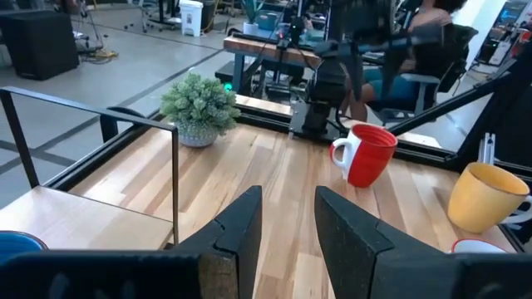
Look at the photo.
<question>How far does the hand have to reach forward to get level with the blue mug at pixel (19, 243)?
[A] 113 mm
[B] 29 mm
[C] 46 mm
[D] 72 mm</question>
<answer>C</answer>
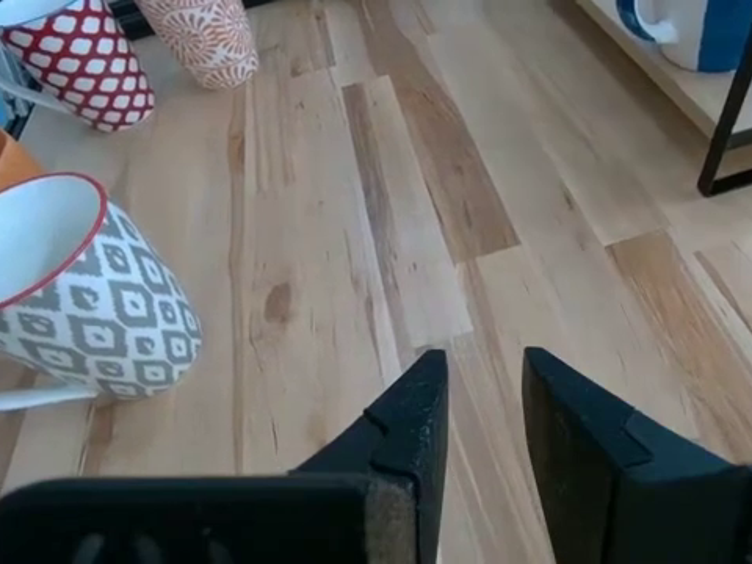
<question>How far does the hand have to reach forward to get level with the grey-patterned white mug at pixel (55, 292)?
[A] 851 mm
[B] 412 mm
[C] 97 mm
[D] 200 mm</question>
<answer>C</answer>
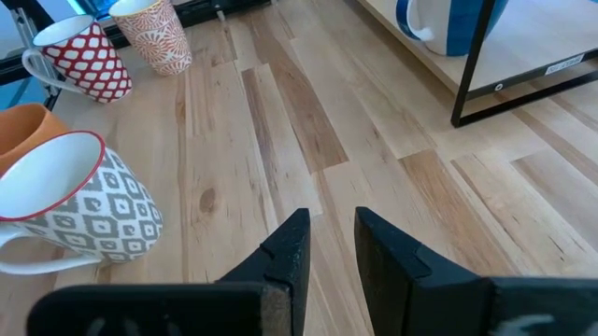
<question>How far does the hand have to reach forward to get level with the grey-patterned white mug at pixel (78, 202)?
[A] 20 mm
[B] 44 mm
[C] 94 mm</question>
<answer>C</answer>
